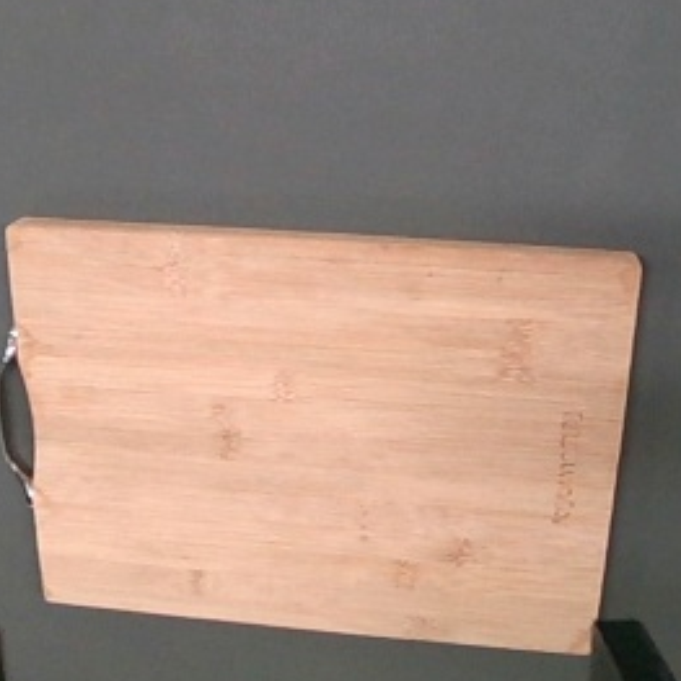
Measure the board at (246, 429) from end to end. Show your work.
Actual size ≈ 32.3 cm
Edges: (32, 415), (616, 454)
Size in pixels = √((616 − 32)² + (454 − 415)²) = 585 px
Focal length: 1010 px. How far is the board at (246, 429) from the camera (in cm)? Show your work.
Distance = focal length × actual size / size in pixels = 1010 × 32.3 / 585 = 55.8 cm
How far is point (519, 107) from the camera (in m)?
0.490
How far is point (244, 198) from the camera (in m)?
0.520
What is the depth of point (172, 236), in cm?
52.1
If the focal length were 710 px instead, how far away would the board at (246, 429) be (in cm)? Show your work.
Distance = focal length × actual size / size in pixels = 710 × 32.3 / 585 = 39.2 cm
